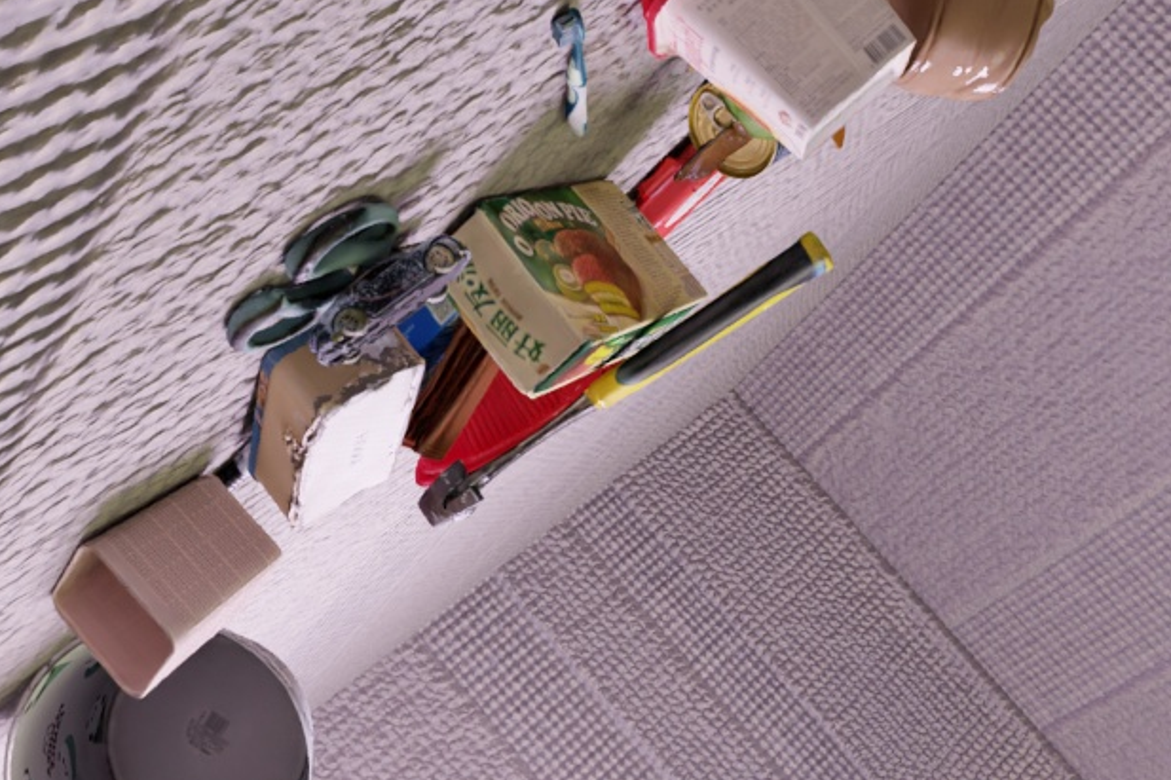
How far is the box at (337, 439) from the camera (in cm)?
109.4
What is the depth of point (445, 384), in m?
1.19
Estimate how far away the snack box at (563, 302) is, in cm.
116.7
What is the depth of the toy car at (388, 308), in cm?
95.4
